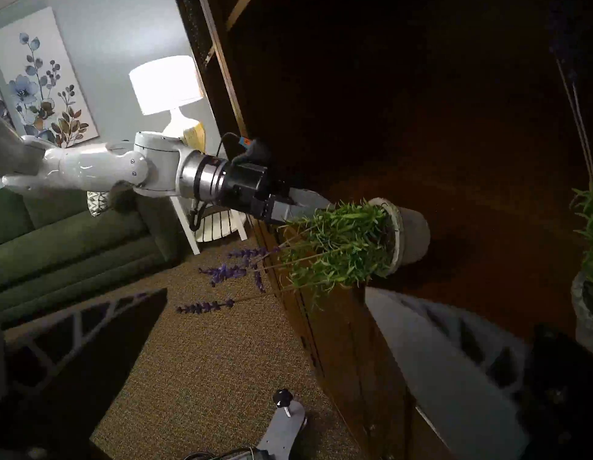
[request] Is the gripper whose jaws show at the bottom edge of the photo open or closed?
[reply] It's open
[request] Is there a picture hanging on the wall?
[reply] Yes, a floral one
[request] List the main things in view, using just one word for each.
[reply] Lamp, sofa, painting, arm, plants, carpet
[request] For my depth test, please say which of the lit lamp at (165, 86) and the spot at pixel (36, 98) is the farther object.
[reply] The spot at pixel (36, 98).
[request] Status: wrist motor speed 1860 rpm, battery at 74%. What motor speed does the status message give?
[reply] 1860 rpm
